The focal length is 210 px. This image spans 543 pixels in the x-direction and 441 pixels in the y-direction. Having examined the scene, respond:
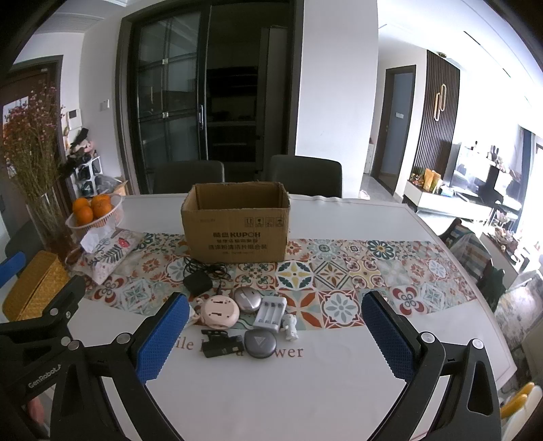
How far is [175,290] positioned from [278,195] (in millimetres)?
351

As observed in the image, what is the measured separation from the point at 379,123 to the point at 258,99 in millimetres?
2638

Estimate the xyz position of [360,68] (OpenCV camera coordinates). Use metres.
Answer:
(0.650, -1.248, 1.114)

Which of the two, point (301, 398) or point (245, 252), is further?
point (245, 252)

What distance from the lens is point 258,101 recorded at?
1.513m

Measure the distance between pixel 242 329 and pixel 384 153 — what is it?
4.012 m

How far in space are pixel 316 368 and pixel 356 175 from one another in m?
1.659

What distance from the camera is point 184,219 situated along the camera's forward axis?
16.02 inches

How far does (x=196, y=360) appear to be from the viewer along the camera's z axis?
0.968ft

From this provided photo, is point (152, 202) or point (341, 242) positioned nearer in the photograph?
point (341, 242)

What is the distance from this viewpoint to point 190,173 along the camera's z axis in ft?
2.805

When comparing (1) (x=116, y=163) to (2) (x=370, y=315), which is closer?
(2) (x=370, y=315)

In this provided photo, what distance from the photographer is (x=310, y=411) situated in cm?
23.2

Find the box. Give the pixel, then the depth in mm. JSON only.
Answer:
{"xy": [237, 233], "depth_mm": 437}

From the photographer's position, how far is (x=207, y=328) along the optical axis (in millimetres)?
352

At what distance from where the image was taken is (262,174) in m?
1.878

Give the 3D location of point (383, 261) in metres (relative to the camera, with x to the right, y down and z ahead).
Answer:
(0.303, 0.079, 0.525)

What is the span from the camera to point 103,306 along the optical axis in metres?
0.345
